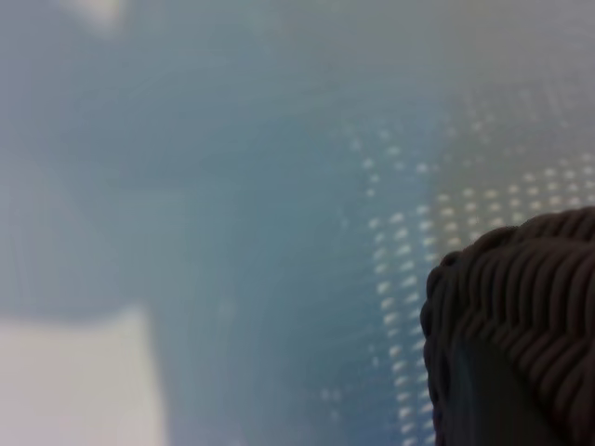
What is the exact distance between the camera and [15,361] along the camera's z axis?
120 mm

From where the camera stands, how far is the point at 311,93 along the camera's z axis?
15.3 cm

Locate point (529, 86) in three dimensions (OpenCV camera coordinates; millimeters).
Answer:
(88, -48, 188)

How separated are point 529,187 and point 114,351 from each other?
6.28 inches

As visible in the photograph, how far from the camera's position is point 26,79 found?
4.73 inches

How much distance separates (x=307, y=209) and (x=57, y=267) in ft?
0.24

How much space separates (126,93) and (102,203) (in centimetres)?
3.0

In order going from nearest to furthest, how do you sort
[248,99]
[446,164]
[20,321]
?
[20,321] → [248,99] → [446,164]

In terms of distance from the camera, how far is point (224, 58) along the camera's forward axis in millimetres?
141

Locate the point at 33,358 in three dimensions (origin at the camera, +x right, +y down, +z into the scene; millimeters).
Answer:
(-68, 37, 122)

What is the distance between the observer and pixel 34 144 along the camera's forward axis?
121 mm

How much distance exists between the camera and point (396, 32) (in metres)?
0.17

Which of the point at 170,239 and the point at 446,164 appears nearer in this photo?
the point at 170,239

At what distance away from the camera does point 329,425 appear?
15.9 centimetres

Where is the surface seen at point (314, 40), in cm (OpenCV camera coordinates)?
(0.4, -5.4, 15.3)

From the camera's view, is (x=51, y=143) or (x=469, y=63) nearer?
(x=51, y=143)

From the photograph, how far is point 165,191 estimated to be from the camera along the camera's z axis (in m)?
0.14

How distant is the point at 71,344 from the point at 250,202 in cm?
6.1

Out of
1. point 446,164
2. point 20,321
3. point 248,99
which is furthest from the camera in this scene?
point 446,164

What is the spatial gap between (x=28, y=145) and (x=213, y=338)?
71mm

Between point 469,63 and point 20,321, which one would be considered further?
point 469,63

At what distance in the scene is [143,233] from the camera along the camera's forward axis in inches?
5.22

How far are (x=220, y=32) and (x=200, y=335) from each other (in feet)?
0.29
